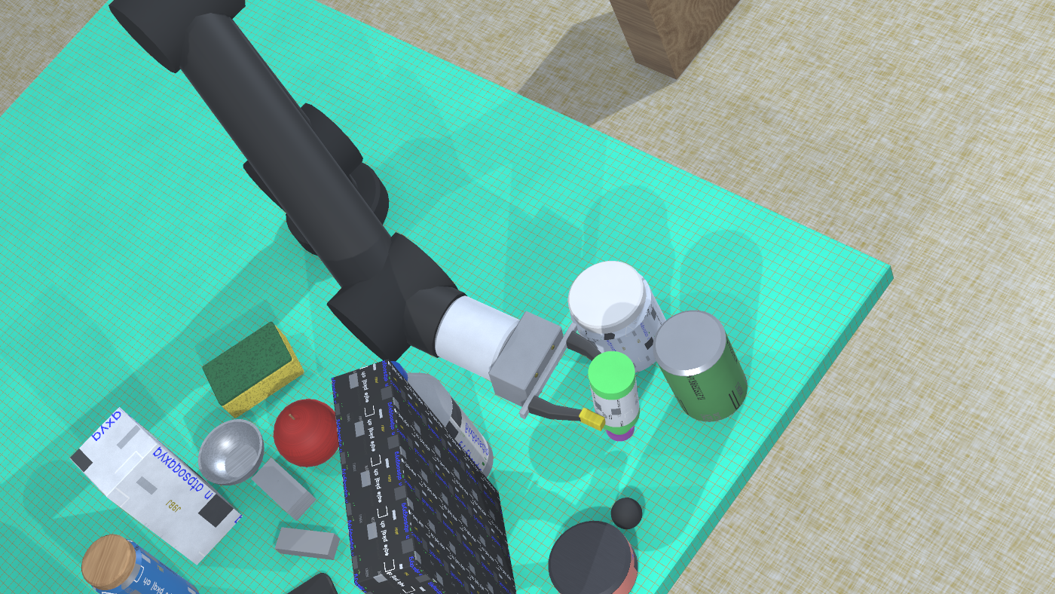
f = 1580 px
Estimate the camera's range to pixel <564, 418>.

5.1 feet

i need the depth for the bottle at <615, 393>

4.9 feet

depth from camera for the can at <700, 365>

5.0 feet

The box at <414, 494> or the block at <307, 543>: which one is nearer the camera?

The box

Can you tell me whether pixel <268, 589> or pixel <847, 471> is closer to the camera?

Pixel <268, 589>

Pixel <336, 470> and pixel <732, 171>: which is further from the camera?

Pixel <732, 171>

